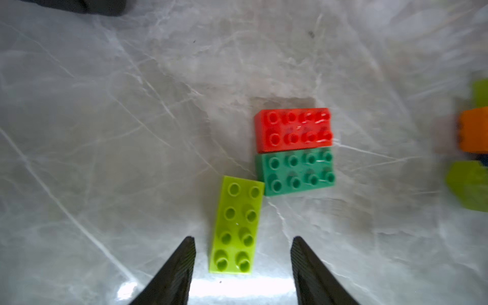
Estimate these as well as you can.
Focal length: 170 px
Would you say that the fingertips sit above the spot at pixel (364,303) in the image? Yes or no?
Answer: Yes.
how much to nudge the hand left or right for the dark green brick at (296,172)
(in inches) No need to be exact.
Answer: 2 inches to the right, approximately.
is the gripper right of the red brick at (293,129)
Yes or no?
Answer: No.
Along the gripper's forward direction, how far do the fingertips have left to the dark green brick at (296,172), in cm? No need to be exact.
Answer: About 6 centimetres, forward only.
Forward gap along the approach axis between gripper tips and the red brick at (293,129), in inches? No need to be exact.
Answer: It's 3 inches.
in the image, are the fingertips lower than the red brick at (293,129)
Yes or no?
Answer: Yes.
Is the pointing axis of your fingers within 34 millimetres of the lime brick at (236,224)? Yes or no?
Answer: Yes.
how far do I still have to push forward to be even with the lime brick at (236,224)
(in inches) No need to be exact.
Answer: 1 inch forward.
